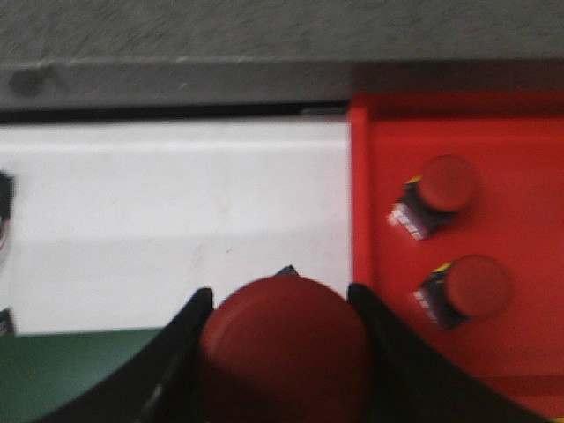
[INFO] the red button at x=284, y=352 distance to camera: 3.3in
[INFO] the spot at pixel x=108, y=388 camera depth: 2.8in
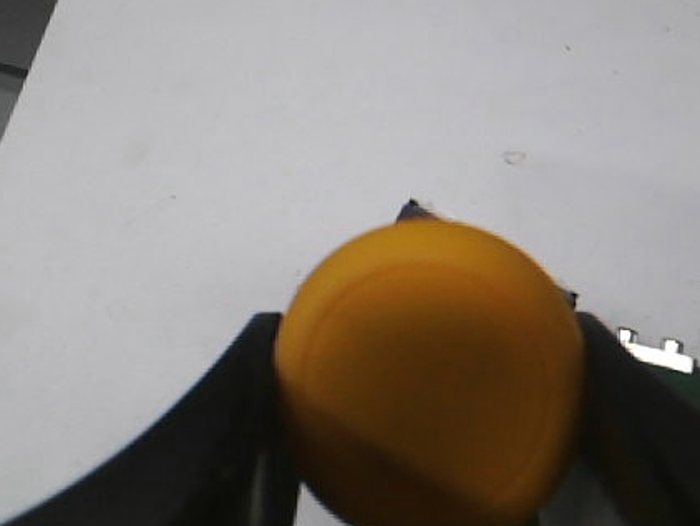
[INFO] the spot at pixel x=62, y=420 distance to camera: 14.3in
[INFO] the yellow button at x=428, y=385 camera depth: 3.9in
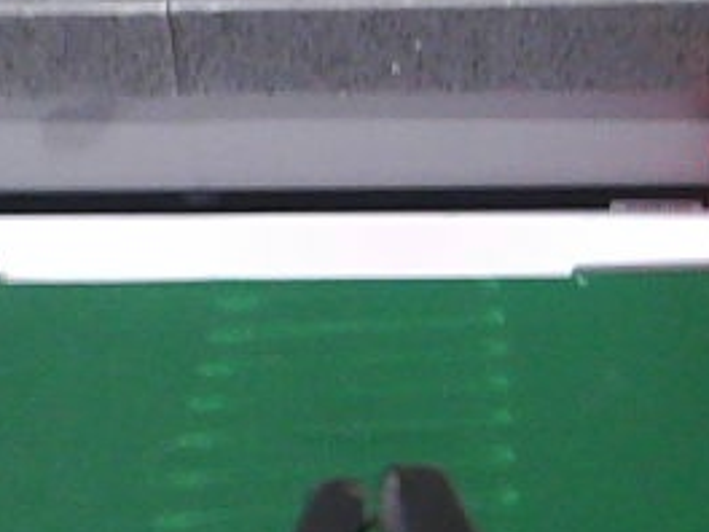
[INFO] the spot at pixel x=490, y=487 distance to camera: 11.8in
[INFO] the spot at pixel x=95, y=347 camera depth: 14.1in
